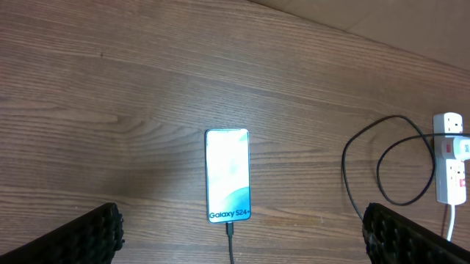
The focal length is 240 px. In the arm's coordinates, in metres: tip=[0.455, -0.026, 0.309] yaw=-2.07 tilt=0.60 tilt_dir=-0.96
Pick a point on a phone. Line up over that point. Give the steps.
Phone: at (228, 143)
Going straight down, the gripper lands at: (179, 165)
Error right in the image ≈ 0.081 m
Error up in the image ≈ 0.038 m
Image right, in the arm's axes = (cos(yaw), sin(yaw)) = (cos(-2.07), sin(-2.07)) = (-0.479, -0.878)
Image up, in the arm's axes = (-sin(yaw), cos(yaw)) = (0.878, -0.479)
Move = error right × image right + error up × image up = 0.081 × (-0.479, -0.878) + 0.038 × (0.878, -0.479) = (-0.005, -0.089) m
Target = tip + move = (0.455, -0.026) + (-0.005, -0.089) = (0.450, -0.115) m
Length of the move = √((-0.005)² + (-0.089)²) = 0.089 m
Lined up already (within 0.02 m)? 0.089 ≥ 0.02, so no
